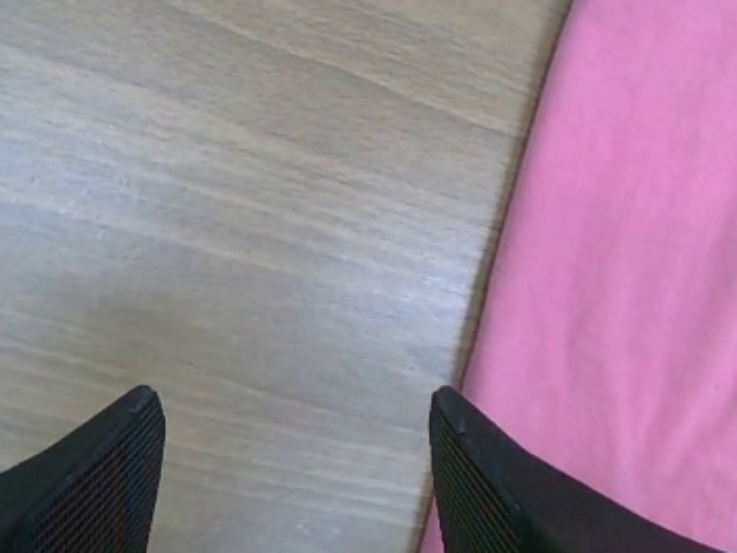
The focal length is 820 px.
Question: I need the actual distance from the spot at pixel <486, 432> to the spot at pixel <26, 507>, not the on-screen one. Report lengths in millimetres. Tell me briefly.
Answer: Best guess: 63mm.

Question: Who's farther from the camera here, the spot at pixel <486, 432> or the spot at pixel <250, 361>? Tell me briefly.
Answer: The farther one is the spot at pixel <250, 361>.

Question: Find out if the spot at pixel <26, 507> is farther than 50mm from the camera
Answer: yes

